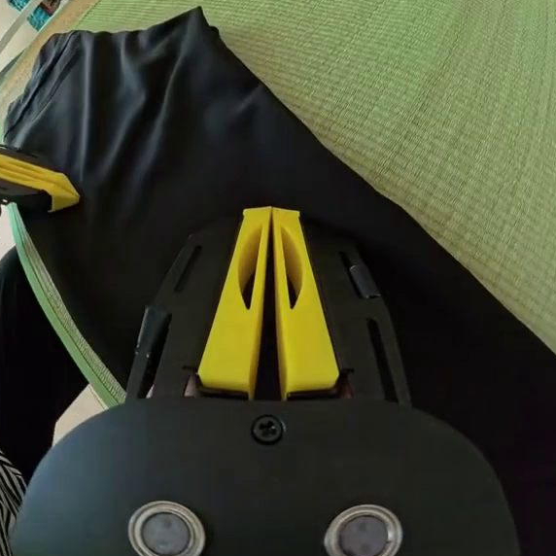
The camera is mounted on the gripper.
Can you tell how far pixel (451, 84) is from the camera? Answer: approximately 6.3 inches
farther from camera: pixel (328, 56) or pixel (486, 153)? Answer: pixel (328, 56)
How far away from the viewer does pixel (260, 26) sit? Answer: approximately 8.1 inches
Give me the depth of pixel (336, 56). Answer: approximately 7.3 inches
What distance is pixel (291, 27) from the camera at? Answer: approximately 7.8 inches
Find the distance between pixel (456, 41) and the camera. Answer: approximately 6.1 inches
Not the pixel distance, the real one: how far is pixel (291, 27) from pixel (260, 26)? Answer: approximately 1.4 inches
